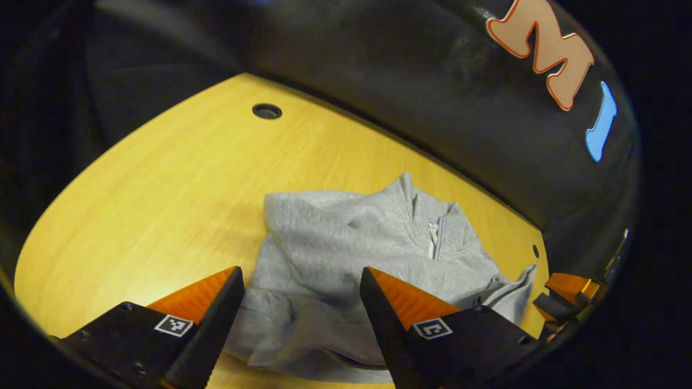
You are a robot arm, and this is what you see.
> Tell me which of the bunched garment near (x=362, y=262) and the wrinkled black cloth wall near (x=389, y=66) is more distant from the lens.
wrinkled black cloth wall
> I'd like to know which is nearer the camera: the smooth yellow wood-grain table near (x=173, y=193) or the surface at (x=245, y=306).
surface at (x=245, y=306)
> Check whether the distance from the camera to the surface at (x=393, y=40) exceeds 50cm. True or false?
false
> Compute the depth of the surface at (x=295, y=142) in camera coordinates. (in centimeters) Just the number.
31.7
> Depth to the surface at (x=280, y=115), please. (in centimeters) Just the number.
34.3
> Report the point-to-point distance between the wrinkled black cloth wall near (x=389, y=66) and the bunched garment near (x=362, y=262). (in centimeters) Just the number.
32.8
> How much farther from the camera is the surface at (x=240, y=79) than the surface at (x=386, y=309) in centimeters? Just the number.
26.4
